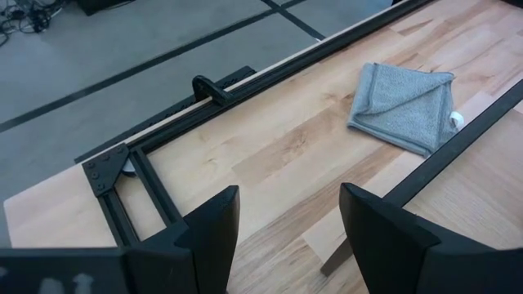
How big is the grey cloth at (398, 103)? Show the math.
Real size ≈ 14.8 cm
Edge pixels: (356, 92), (449, 117)
Size in the image = sqrt((449 - 356)^2 + (117 - 92)^2) = 96 px
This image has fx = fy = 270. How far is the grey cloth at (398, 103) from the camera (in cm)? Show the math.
Depth = focal length * real size / size in the image = 270 * 14.8 / 96 = 41.6 cm
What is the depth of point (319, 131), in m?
0.413
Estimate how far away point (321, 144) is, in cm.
39.9
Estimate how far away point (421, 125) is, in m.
0.405
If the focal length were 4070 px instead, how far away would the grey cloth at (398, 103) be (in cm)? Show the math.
Depth = focal length * real size / size in the image = 4070 * 14.8 / 96 = 627.5 cm
